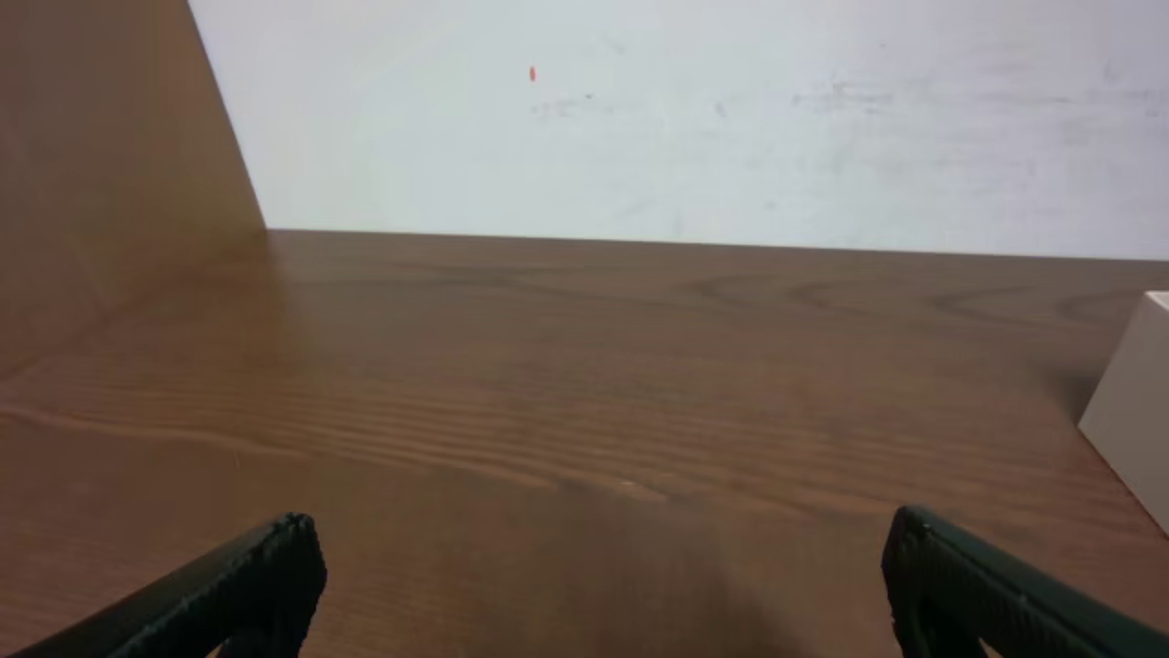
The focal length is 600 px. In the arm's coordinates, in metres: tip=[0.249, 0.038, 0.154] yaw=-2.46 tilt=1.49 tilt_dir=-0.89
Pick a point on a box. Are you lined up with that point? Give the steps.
Box: pixel (1137, 412)
Spot straight below the gripper: below the picture
Error right in the picture: about 0.285 m
Error up in the picture: about 0.176 m
Picture right, in the arm's axes = (cos(yaw), sin(yaw)) = (cos(-2.46), sin(-2.46)) = (-0.777, -0.630)
Picture up, in the arm's axes = (-sin(yaw), cos(yaw)) = (0.630, -0.777)
Move = error right * picture right + error up * picture up = 0.285 * (-0.777, -0.630) + 0.176 * (0.630, -0.777) = (-0.111, -0.316) m
New position = tip + move = (0.249, 0.038) + (-0.111, -0.316) = (0.138, -0.278) m
Length of the move = sqrt((-0.111)^2 + (-0.316)^2) = 0.335 m
Lined up (within 0.02 m)? 0.335 >= 0.02, so no
